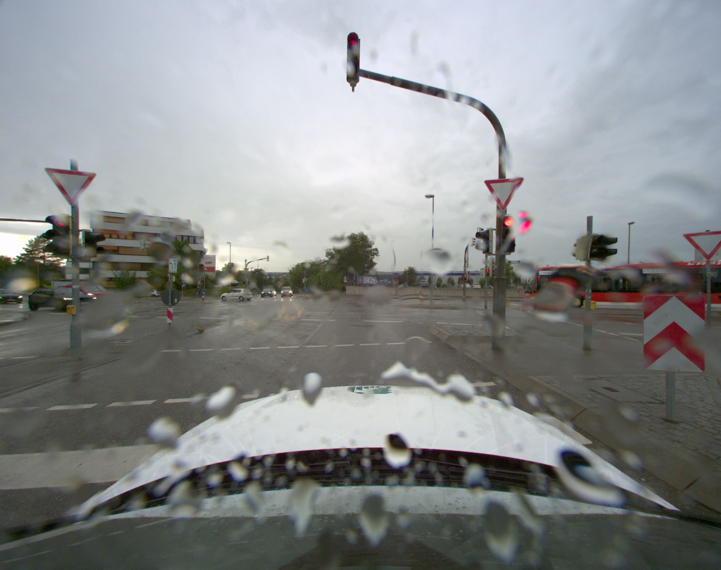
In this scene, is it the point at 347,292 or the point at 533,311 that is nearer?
the point at 533,311

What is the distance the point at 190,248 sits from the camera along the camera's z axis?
2408 inches

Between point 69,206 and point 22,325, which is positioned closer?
point 69,206

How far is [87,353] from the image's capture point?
6.36 meters

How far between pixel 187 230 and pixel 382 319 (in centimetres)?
6496

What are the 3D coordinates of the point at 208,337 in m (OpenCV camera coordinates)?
(-5.31, 1.81, 9.11)

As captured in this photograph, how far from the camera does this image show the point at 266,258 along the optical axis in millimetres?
42060

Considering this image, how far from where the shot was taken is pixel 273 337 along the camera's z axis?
26.9 feet

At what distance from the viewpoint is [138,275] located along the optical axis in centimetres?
5663

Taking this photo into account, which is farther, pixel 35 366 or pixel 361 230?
pixel 361 230

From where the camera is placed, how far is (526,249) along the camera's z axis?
6165 millimetres

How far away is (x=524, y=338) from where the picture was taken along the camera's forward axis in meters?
7.51

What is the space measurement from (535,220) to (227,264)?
130 ft

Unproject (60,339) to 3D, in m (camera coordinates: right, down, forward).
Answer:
(-9.69, 1.77, 8.57)

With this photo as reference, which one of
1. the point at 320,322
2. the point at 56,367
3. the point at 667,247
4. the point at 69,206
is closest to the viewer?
the point at 56,367

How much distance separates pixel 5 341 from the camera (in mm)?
8600

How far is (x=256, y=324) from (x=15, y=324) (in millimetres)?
11384

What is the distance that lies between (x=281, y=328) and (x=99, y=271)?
66.4 m

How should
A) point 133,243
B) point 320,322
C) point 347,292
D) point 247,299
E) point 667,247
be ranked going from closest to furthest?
point 667,247 < point 320,322 < point 247,299 < point 347,292 < point 133,243

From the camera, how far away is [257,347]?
695 cm

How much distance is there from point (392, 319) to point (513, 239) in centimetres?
679

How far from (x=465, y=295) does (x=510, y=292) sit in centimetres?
586

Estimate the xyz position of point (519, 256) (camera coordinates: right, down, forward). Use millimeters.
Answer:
(3556, -616, 6236)
